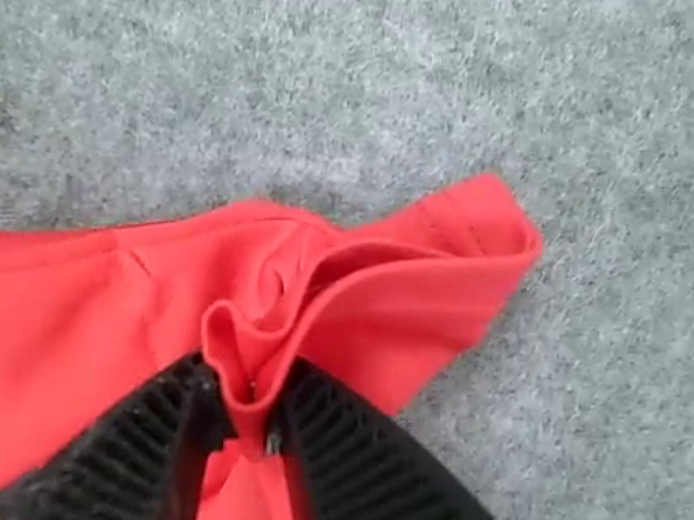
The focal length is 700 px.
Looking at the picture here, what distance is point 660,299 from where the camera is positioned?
19.9 cm

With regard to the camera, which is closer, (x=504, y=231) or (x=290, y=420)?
(x=290, y=420)

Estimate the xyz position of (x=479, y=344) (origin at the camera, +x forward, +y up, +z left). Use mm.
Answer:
(194, -23, -36)

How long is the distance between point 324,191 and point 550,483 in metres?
0.104

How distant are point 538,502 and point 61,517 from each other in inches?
5.99

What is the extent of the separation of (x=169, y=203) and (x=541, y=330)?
0.344 feet

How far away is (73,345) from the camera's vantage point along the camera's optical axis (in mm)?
160

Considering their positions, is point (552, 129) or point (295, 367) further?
point (552, 129)

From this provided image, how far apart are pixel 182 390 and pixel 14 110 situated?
95 millimetres

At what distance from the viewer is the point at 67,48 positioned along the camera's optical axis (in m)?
0.167

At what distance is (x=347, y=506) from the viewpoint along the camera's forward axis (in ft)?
0.302

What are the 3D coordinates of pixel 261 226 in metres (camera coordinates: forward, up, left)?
(0.158, 0.008, 0.019)

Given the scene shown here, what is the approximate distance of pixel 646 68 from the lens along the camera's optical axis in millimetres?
189

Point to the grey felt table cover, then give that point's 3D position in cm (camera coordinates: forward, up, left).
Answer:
[264, 36], at (17.4, 5.6, 2.1)

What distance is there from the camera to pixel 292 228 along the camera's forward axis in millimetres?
158

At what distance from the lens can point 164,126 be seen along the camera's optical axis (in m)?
0.174

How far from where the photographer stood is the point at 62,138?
170 millimetres
